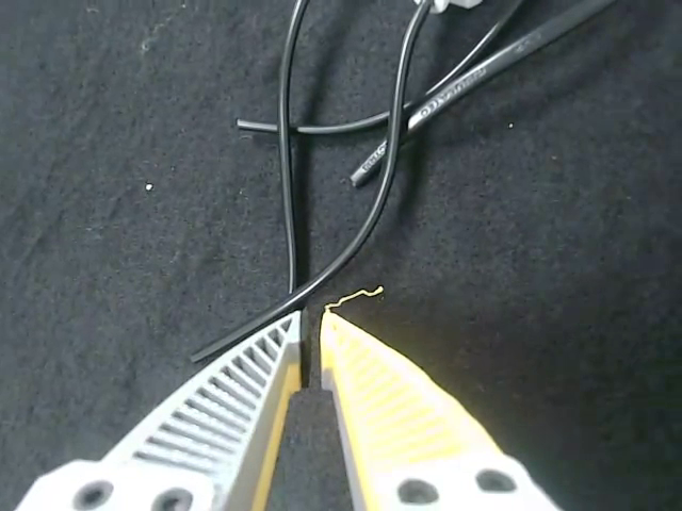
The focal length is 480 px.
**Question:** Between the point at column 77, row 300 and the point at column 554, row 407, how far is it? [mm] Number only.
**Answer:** 165

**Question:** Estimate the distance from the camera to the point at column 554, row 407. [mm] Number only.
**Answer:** 130

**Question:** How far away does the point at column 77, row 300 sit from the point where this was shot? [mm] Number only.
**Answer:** 180

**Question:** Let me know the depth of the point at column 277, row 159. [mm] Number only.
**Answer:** 163

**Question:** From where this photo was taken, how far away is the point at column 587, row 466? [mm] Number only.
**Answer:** 126

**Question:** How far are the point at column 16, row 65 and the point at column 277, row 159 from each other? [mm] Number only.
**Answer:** 133

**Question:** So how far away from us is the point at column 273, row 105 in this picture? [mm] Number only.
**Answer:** 167

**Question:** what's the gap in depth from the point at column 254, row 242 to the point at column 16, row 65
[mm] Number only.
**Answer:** 43

